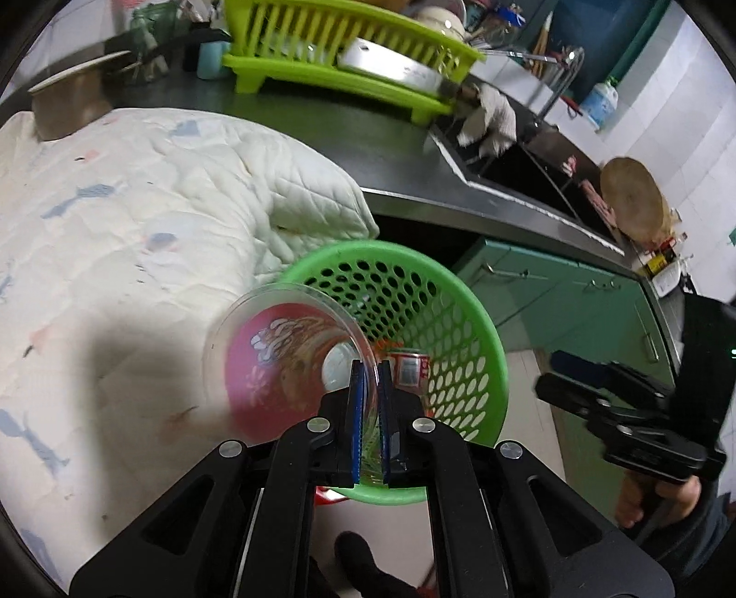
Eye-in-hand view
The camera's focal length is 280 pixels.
Prompt: Please report the distance between the lens and the spot at (581, 439).
Response: approximately 96.3 cm

Prompt: Checking: how far is the spot at (181, 380) from the spot at (232, 227)?
Response: approximately 11.3 cm

Prompt: Camera-to-spot at (181, 380) range?
Response: approximately 12.2 cm

Prompt: What distance is there between the spot at (583, 210) and the spot at (215, 459)?
Response: approximately 96.2 cm

